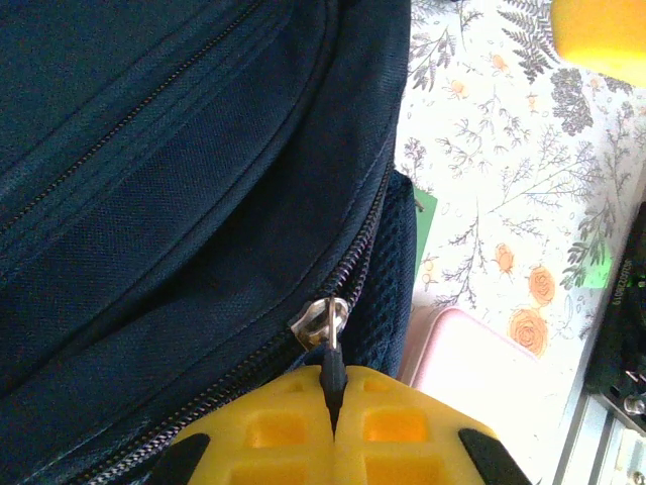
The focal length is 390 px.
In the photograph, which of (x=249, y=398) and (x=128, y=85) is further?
(x=128, y=85)

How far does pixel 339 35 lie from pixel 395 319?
99 mm

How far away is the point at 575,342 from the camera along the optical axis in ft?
0.959

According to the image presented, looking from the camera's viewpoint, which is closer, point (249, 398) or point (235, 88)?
point (249, 398)

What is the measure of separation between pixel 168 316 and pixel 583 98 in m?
0.414

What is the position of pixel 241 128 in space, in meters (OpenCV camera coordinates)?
(-0.026, -0.035, 0.120)

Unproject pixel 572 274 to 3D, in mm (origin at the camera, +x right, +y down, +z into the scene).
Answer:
(194, 24, 306)

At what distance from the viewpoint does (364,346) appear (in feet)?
0.381

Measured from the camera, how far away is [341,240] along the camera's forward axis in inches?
3.75

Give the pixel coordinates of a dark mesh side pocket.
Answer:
(396, 273)

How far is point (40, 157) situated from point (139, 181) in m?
0.022

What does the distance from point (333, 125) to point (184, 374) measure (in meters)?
0.078

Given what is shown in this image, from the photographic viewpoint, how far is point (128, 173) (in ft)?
0.343

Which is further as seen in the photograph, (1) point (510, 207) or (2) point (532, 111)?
(2) point (532, 111)

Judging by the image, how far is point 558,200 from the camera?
318 mm

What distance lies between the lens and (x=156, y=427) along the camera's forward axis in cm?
8.2

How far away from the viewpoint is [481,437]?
61 mm

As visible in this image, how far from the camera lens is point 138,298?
0.100m
